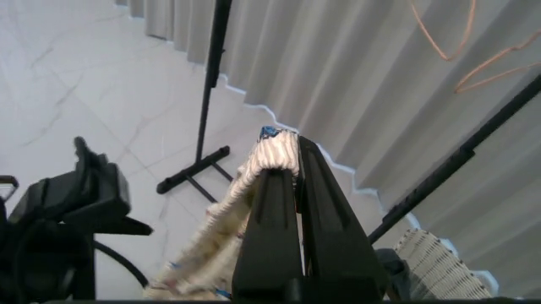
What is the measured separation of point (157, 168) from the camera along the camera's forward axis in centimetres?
118.5

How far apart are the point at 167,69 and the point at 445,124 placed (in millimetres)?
1536

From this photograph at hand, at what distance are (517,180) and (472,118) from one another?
294 millimetres

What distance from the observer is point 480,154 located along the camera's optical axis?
3.424 ft

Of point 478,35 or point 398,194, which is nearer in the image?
point 478,35

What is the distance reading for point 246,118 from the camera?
62.77 inches

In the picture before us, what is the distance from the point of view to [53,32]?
64.37 inches

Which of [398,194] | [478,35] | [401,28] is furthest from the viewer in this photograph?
[398,194]

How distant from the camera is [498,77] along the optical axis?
34.37 inches

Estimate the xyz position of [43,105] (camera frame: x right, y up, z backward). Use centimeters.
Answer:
(-103.3, 21.9, -123.6)

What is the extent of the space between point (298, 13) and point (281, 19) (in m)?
0.098

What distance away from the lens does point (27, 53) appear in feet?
4.725

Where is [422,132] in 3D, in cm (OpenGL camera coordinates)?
(65.1, 8.7, -114.6)

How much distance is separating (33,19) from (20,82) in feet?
2.196

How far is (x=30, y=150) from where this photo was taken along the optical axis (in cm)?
106.3

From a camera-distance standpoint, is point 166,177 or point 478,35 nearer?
point 478,35

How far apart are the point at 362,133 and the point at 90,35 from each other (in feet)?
5.800

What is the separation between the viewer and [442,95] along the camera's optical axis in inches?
40.99

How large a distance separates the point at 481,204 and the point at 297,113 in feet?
3.124

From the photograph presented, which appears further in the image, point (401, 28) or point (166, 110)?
point (166, 110)

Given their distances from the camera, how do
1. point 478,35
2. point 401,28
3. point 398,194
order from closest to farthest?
point 478,35 → point 401,28 → point 398,194

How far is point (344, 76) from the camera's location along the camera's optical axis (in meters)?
1.280

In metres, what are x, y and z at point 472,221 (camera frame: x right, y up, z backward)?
(0.900, -0.305, -1.187)
